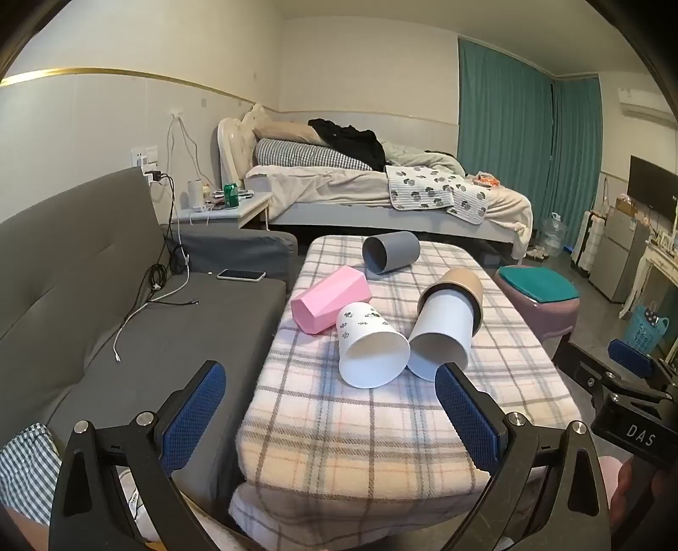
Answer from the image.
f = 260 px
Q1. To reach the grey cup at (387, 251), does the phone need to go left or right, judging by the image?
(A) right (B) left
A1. (A)

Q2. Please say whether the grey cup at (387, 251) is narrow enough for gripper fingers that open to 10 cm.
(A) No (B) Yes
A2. (B)

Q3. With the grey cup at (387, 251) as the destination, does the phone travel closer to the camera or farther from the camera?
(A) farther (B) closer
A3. (B)

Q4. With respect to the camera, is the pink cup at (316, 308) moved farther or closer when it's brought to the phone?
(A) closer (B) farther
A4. (B)

